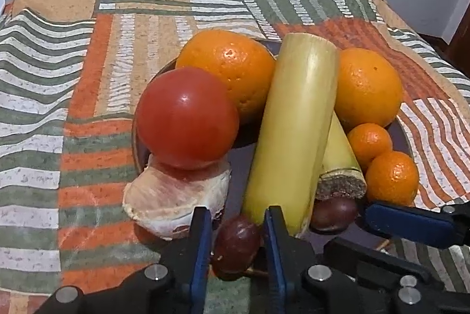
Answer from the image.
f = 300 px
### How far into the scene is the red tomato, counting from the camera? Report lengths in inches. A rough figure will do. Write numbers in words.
Five inches.

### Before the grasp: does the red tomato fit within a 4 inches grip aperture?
Yes.

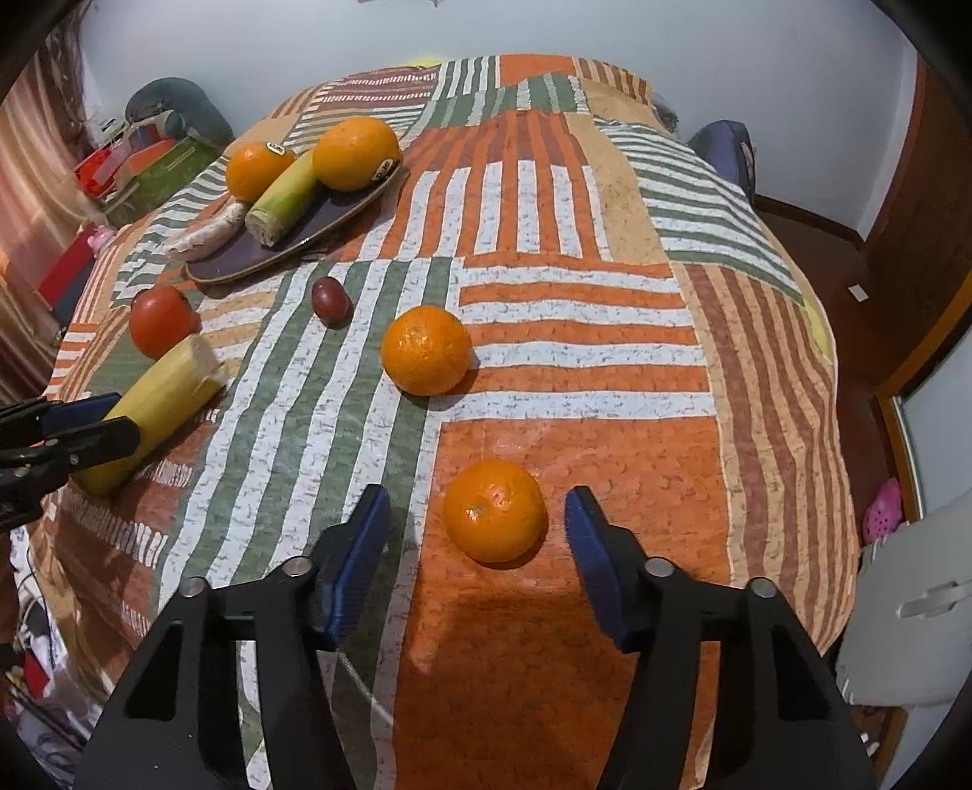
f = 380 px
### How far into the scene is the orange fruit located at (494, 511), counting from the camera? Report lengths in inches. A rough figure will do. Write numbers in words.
Four inches.

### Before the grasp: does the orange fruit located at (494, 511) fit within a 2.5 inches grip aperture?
Yes.

